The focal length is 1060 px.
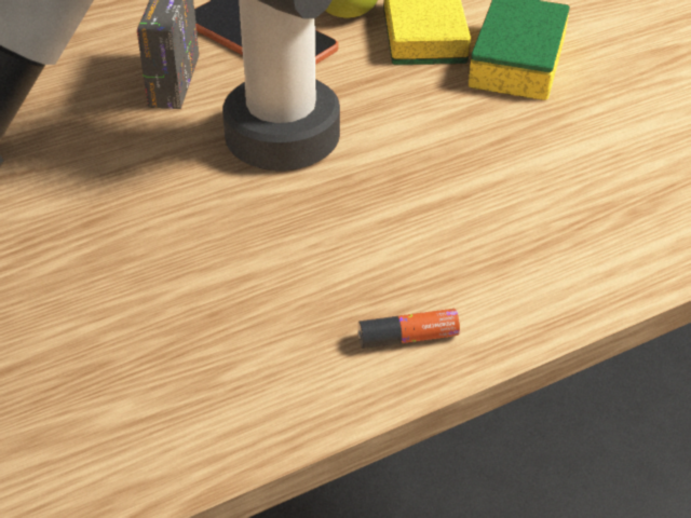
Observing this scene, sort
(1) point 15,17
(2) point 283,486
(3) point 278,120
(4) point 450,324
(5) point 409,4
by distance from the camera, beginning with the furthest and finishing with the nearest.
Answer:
(5) point 409,4, (3) point 278,120, (4) point 450,324, (2) point 283,486, (1) point 15,17

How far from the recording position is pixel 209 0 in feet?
3.295

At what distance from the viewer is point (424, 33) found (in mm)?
928

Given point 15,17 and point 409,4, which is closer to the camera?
point 15,17

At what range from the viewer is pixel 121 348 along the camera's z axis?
0.697 m

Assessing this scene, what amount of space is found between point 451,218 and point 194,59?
0.955ft

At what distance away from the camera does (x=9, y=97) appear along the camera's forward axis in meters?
0.471

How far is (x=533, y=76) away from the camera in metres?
0.888

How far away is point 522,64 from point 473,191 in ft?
0.454

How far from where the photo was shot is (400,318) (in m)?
0.693

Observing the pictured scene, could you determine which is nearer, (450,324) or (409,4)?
(450,324)

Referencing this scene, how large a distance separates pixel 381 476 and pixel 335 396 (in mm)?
899

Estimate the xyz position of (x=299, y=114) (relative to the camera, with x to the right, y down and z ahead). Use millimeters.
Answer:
(-35, -111, 820)

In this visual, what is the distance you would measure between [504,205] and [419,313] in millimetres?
149

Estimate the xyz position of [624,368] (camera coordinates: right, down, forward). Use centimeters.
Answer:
(44.3, 17.4, 168.7)

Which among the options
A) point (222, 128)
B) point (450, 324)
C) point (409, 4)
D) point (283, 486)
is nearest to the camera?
point (283, 486)

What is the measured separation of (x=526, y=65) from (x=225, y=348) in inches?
14.47

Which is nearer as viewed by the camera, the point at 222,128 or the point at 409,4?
the point at 222,128

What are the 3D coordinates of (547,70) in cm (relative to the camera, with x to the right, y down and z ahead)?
(16.8, -15.6, 88.1)

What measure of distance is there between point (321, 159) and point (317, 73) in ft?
0.416

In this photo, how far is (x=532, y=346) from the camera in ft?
2.297

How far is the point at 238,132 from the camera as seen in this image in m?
0.817

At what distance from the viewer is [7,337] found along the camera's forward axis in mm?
704
